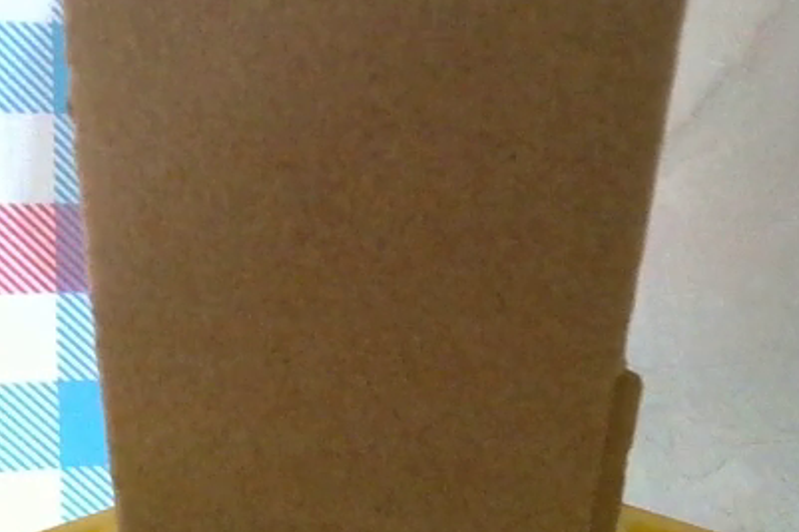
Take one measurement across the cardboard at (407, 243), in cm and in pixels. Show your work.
True size ≈ 4.3 cm
Endpoints: (90, 243), (640, 243)
Size in the image = 640 - 90 = 550 px
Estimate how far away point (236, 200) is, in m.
0.06
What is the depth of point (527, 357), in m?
0.07
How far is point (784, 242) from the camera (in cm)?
30.0
